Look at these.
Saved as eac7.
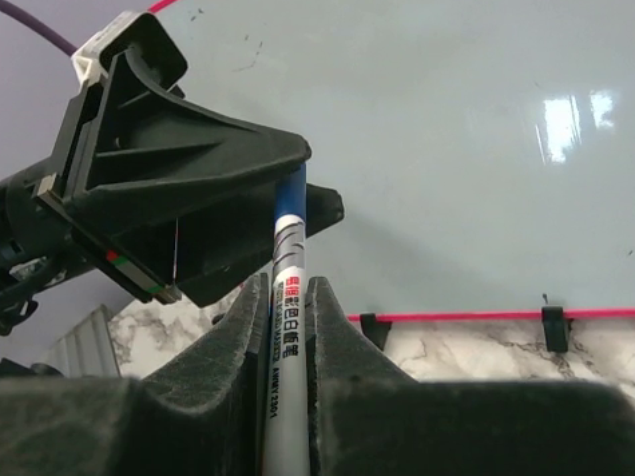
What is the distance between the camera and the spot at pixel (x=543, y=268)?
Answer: That's 13.6 in.
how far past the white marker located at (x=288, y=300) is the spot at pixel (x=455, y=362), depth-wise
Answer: About 10.3 in.
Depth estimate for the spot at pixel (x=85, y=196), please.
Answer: Roughly 7.1 in from the viewpoint.
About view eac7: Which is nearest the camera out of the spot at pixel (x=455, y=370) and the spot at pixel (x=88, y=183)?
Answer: The spot at pixel (x=88, y=183) is nearer.
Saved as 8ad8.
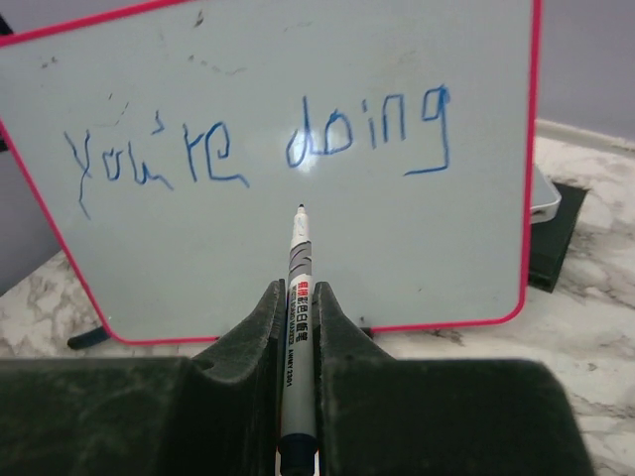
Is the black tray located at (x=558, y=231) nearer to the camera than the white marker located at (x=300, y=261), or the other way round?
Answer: The closer one is the white marker.
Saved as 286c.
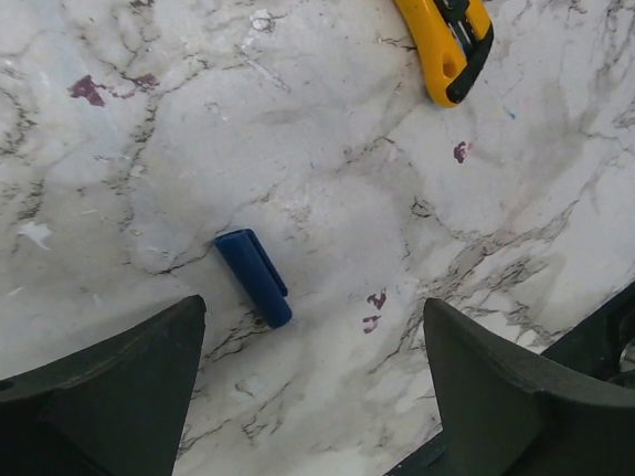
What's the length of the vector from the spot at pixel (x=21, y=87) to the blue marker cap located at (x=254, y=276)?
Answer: Best guess: 3.6 in.
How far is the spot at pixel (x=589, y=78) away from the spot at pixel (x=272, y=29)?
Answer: Roughly 7.2 in.
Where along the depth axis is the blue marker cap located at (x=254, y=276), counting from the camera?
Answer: 6.3 in, roughly.
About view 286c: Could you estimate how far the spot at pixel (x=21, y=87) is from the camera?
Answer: Roughly 5.0 in.
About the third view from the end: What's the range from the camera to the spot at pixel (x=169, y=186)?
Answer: It's about 7.1 in away.
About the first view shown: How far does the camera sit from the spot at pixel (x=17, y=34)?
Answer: 23.2 in or so.
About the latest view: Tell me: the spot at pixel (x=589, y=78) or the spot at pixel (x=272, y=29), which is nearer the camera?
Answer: The spot at pixel (x=272, y=29) is in front.
